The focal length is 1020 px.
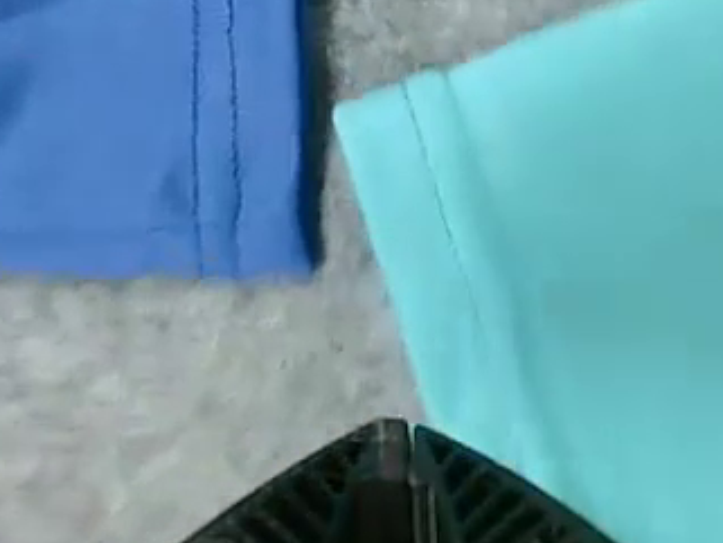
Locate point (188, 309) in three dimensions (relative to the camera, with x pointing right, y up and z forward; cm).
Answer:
(-2.9, -0.7, 17.8)

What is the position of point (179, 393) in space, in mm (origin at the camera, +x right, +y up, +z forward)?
(-31, -21, 179)

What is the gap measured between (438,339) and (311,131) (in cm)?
4.1

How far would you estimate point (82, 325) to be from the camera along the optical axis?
181 millimetres

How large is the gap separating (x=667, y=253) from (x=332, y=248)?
0.06 metres

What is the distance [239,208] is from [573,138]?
0.182 ft

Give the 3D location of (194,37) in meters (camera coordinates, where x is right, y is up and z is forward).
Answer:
(-0.027, 0.038, 0.171)

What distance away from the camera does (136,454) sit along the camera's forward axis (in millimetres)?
181

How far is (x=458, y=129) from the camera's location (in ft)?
0.55

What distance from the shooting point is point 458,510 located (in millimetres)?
107

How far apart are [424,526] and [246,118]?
82 mm

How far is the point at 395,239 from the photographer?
17.0 cm

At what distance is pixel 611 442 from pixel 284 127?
0.241ft

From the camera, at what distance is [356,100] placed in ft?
0.56

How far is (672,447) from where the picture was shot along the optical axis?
162mm

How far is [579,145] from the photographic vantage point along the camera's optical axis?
16.5 centimetres

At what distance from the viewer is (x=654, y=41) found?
0.16 metres

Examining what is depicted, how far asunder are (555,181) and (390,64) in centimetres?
3.4
